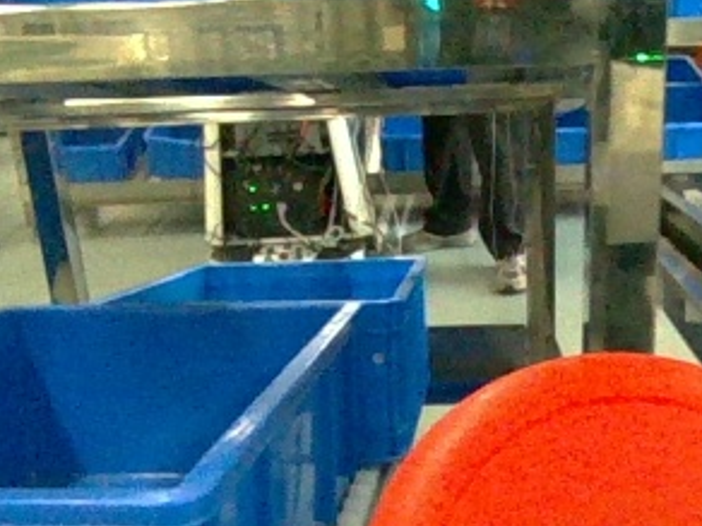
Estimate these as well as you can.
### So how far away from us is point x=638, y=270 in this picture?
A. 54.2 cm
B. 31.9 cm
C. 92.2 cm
A.

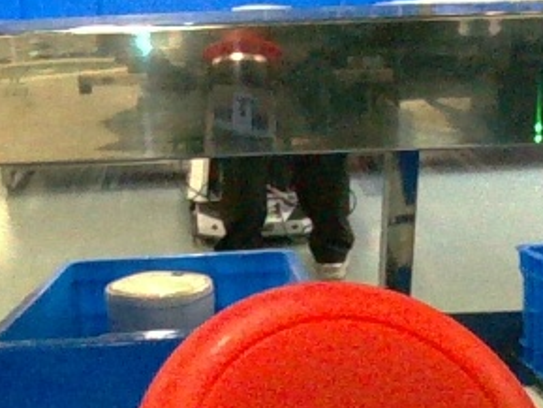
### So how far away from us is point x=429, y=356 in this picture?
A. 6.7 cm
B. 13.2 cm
A.

